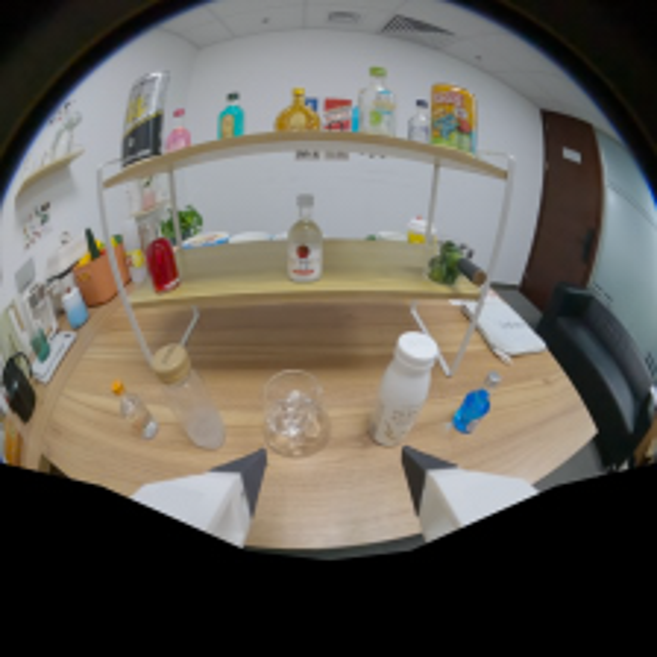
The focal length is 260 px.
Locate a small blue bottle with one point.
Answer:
[470,409]

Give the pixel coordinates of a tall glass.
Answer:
[186, 394]

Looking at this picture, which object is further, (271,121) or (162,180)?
(271,121)

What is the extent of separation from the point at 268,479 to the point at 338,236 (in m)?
2.059

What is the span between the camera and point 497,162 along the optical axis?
161.7 cm

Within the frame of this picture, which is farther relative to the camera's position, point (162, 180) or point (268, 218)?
point (268, 218)

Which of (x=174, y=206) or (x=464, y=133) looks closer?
(x=464, y=133)

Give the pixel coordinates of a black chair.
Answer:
(605,368)

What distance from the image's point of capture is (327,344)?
0.454 meters

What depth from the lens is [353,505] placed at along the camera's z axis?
0.762ft

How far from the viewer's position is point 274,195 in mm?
1797

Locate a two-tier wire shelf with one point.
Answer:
(315, 142)

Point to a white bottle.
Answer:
[403,388]

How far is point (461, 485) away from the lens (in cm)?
7.3

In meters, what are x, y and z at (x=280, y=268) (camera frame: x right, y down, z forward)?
(-0.064, -0.082, 0.327)

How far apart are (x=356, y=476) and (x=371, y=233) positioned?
2.090m

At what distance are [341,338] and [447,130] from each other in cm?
38.0

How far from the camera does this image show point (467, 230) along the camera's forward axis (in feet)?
6.786

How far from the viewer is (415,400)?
0.235 metres

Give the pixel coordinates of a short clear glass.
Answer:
[294,415]

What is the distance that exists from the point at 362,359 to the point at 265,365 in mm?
161

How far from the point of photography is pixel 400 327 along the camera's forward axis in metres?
0.506

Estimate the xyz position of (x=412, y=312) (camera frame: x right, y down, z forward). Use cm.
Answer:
(18.4, -4.0, 54.5)
